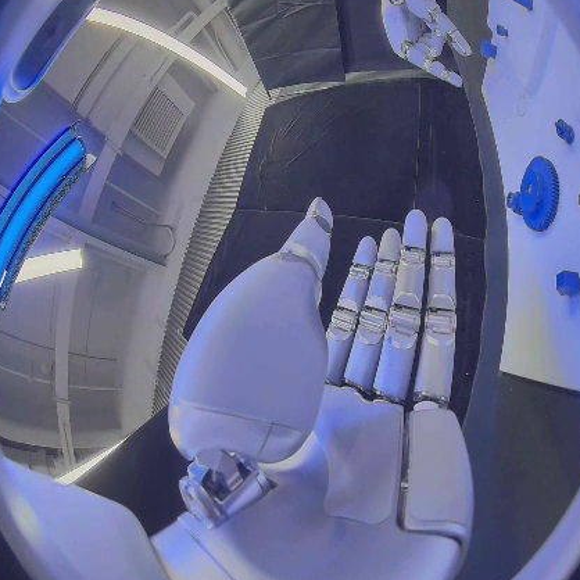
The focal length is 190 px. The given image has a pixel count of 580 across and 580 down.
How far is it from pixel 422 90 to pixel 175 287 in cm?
196.3

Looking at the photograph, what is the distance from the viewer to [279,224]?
3.008 feet

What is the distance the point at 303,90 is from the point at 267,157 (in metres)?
0.511

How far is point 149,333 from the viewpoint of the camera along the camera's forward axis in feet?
4.413

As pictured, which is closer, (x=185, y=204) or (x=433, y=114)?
(x=433, y=114)

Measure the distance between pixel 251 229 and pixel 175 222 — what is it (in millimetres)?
1001

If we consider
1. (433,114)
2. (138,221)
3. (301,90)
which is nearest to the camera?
(433,114)

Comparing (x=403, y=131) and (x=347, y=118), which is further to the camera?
(x=347, y=118)

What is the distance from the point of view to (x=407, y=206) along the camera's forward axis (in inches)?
24.33

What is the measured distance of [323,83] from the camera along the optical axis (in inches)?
37.27

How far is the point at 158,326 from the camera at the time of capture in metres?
1.348

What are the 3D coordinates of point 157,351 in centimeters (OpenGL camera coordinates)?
(-107.5, -41.1, -129.0)

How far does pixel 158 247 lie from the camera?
152.8 centimetres

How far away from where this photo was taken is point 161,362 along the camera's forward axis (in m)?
1.251

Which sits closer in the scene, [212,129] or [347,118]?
[347,118]

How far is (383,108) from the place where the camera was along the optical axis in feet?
2.343

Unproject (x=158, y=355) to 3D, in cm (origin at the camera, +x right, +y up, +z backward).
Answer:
(-105.8, -43.5, -128.4)

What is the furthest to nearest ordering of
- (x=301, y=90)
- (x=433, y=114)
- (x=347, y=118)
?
(x=301, y=90) > (x=347, y=118) > (x=433, y=114)

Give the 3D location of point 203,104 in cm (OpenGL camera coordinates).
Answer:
(-109.1, 176.0, -170.0)

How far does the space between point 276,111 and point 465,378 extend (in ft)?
5.256

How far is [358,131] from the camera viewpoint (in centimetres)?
76.9

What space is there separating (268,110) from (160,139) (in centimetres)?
116.9

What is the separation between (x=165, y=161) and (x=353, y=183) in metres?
1.919
